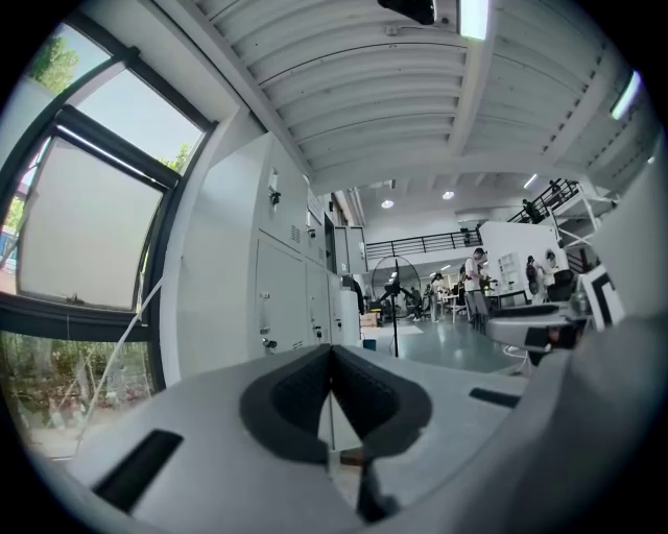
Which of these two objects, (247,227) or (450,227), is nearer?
(247,227)

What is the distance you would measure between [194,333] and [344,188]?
6.751 feet

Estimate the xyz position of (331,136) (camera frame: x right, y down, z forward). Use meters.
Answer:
(-0.010, -1.418, 1.414)

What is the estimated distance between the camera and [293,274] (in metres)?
0.570

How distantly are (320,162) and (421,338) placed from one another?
11.906 feet

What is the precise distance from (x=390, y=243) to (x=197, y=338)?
696.7 cm

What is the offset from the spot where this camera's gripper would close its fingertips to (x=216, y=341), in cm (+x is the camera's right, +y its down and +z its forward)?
(-32.4, 15.2, 23.9)

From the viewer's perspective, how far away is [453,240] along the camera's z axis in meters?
5.754

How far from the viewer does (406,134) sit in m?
1.347

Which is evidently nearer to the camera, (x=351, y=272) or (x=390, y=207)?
(x=351, y=272)

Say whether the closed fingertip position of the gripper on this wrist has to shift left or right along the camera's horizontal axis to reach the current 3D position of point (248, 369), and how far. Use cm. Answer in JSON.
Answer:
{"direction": "left", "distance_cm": 5.0}

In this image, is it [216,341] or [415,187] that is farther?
[415,187]

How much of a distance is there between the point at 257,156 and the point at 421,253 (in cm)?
683.0

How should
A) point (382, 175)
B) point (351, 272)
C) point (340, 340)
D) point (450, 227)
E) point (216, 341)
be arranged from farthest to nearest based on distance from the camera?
point (450, 227) → point (382, 175) → point (351, 272) → point (340, 340) → point (216, 341)

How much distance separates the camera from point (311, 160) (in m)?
1.727

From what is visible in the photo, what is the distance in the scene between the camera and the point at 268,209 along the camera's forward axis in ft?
1.518

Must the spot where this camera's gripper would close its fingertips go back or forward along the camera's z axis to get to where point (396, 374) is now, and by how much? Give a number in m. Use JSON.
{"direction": "back", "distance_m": 0.047}

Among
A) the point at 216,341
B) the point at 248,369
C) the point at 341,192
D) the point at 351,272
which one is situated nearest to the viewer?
the point at 248,369

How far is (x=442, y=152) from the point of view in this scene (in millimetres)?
1385

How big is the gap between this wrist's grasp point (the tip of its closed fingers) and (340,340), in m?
1.033

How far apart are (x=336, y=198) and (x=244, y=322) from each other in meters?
5.464

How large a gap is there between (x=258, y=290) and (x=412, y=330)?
4.273m

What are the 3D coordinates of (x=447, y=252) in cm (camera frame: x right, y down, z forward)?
(475.3, -57.0, 565.1)

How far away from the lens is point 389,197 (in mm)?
5734

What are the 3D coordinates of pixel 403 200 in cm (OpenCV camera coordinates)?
(291.2, -271.1, 584.9)

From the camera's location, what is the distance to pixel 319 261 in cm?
85.6

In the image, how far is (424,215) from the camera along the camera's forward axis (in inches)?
238.59
